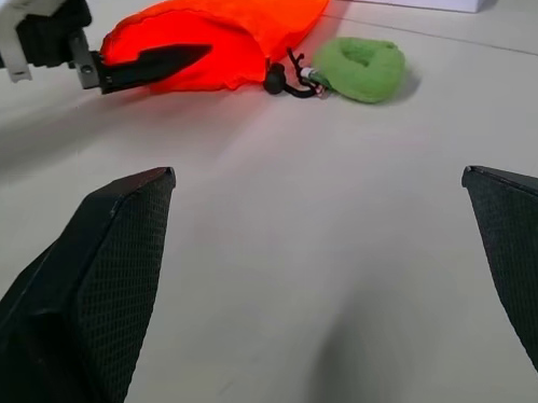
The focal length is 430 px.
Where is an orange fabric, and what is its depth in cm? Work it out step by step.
Pixel: (249, 21)
Opposite edges: (104, 40), (309, 32)
Apparent size = √((309 − 104)² + (40 − 32)²) = 205 px
Physical size ≈ 13.9 cm
Distance from the camera = focal length × physical size / apparent size = 430 × 13.9 / 205 = 29.2 cm
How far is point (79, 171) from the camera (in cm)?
22.4
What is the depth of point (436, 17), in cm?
36.1
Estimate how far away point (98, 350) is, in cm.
6.2
